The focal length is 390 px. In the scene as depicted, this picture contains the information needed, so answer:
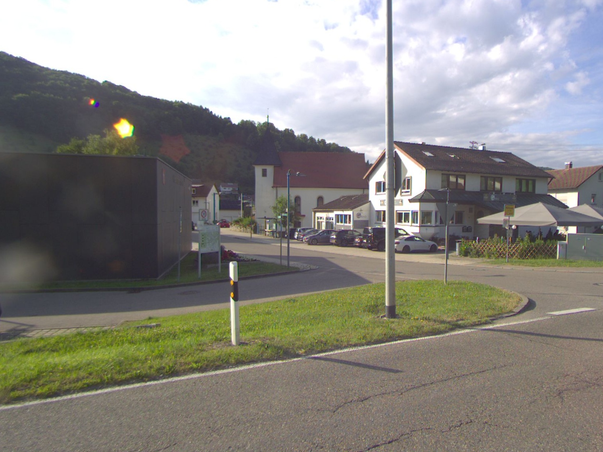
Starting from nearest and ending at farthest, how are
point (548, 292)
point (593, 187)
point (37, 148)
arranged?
point (548, 292) → point (37, 148) → point (593, 187)

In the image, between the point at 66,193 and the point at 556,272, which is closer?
the point at 556,272

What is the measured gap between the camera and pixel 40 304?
13088 millimetres

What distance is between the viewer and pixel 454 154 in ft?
127

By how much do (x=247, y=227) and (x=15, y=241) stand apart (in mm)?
43881

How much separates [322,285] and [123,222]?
1079cm

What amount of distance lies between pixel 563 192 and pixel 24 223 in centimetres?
5317

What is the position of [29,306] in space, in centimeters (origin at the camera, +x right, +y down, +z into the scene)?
(-843, 242, 1278)

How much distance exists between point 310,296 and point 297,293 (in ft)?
2.19

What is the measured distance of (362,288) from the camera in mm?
11799

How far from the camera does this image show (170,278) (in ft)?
57.6

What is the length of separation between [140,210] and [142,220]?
466 mm

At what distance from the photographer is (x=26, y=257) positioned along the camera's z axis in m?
18.7

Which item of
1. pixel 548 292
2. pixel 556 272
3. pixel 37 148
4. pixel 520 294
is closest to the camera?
pixel 520 294

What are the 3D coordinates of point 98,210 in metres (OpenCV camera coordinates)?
(-9.45, -0.71, 19.06)

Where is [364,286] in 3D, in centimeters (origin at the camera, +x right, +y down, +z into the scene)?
(201, 185, 1225)

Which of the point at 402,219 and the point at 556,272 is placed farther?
the point at 402,219

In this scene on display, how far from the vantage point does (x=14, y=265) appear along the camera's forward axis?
18.6 meters

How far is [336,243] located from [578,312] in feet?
104

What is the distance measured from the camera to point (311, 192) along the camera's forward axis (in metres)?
67.4

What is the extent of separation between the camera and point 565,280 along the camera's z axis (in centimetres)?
1259

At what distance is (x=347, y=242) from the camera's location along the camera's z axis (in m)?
39.9

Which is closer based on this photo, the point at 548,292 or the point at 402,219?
the point at 548,292
